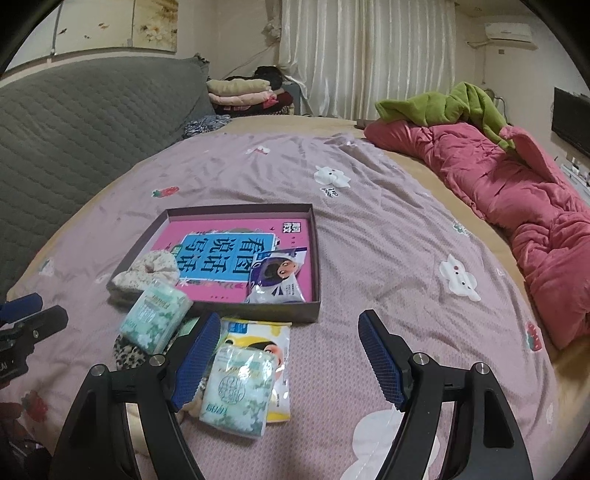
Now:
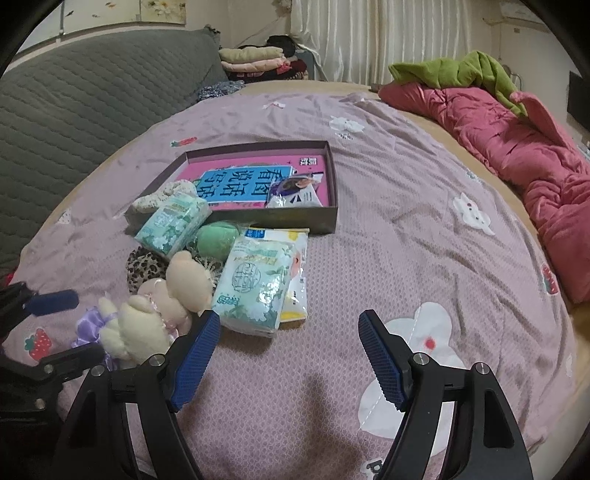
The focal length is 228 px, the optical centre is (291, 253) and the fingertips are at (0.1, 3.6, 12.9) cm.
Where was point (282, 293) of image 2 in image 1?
[266, 405]
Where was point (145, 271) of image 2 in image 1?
[133, 365]
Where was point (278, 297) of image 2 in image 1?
[263, 409]
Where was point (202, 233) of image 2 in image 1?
[185, 332]
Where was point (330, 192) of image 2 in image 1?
[313, 276]
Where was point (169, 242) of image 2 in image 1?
[153, 340]
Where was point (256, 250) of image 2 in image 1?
[239, 362]
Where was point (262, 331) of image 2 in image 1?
[250, 436]
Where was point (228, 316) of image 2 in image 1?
[218, 424]
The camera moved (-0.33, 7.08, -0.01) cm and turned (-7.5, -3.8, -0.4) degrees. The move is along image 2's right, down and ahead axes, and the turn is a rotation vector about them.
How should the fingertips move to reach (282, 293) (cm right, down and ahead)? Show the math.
In image 1: (266, 405)
Lens distortion: too large to triangulate
Depth ~ 16.9 cm
Right of the camera = (x - centre x) * depth / focal length = (282 - 291) * 16.9 / 228 = -0.7 cm
Down from the camera = (y - centre y) * depth / focal length = (293 - 253) * 16.9 / 228 = 3.0 cm
Offset = (right, down, depth) - fingertips = (-0.7, 3.0, 16.9) - (0.1, 3.6, 12.9) = (-0.8, -0.6, 4.0) cm
Between the fingers? no
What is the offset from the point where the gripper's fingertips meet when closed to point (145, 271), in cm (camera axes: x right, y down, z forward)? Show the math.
In image 1: (133, 365)
Lens distortion: too large to triangulate
Depth ~ 19.5 cm
Right of the camera ~ -14.6 cm
Down from the camera ~ 1.9 cm
Offset = (right, down, depth) - fingertips = (-14.6, 1.9, 19.5) - (0.1, 3.6, 12.9) = (-14.7, -1.7, 6.6) cm
Between the fingers? no
